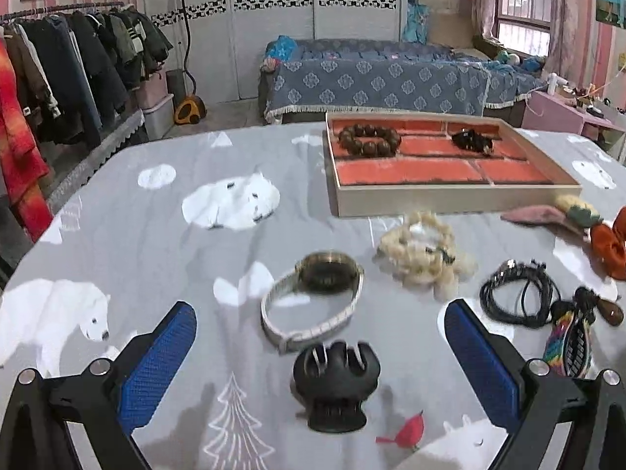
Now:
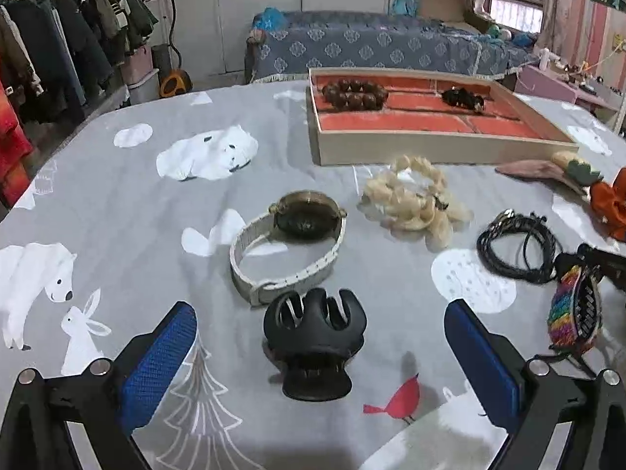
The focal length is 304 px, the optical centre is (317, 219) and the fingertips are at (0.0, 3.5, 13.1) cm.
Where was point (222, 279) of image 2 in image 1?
[253, 328]
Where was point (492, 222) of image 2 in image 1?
[494, 272]
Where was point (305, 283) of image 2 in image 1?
[328, 334]
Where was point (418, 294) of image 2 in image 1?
[425, 342]
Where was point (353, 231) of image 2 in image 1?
[369, 285]
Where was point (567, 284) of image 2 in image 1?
[560, 328]
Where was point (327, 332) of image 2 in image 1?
[347, 377]
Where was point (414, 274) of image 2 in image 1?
[422, 324]
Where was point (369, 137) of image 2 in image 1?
[383, 192]
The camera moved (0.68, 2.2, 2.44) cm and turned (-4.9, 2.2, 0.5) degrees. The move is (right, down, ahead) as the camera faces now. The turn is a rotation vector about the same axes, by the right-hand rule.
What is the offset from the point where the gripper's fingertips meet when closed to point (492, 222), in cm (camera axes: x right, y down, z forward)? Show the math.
Same point in image 1: (494, 272)
Lens distortion: too large to triangulate
Estimated depth ~ 20.8 cm
Right of the camera ~ 13.5 cm
Down from the camera ~ 0.2 cm
Offset = (right, down, depth) - fingertips = (13.5, 0.2, 20.8) - (0.0, 3.5, 13.1) = (13.5, -3.3, 7.7) cm
Between the fingers? no
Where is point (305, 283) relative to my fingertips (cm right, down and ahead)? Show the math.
Same point in image 1: (328, 334)
Lens distortion: too large to triangulate
Estimated depth ~ 17.0 cm
Right of the camera = (x - centre x) * depth / focal length = (305 - 317) * 17.0 / 304 = -0.7 cm
Down from the camera = (y - centre y) * depth / focal length = (283 - 219) * 17.0 / 304 = 3.6 cm
Offset = (right, down, depth) - fingertips = (-0.7, 3.6, 17.0) - (0.0, 3.5, 13.1) = (-0.7, 0.1, 3.9) cm
Between the fingers? no
